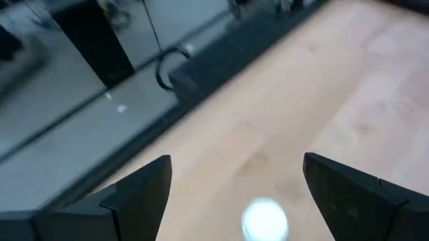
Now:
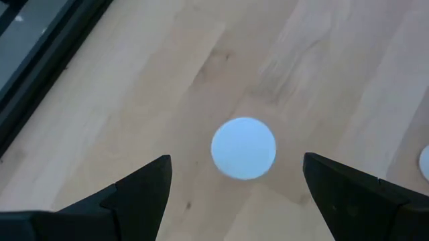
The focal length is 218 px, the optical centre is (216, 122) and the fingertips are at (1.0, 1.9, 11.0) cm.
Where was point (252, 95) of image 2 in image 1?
[277, 189]
